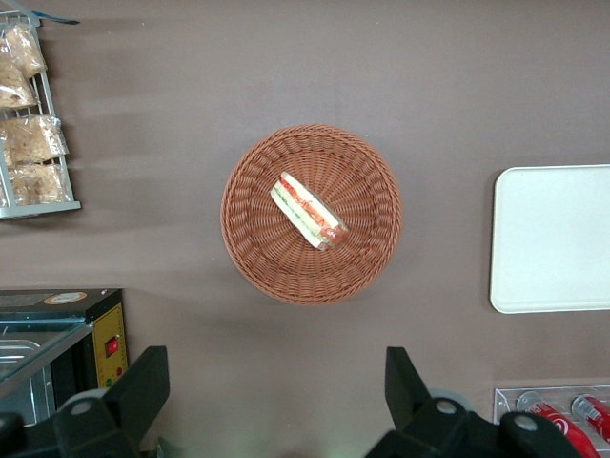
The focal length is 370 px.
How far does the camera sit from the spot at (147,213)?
0.620 m.

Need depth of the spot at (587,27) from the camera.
0.584 m.

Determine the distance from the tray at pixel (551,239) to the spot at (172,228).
0.650 m.

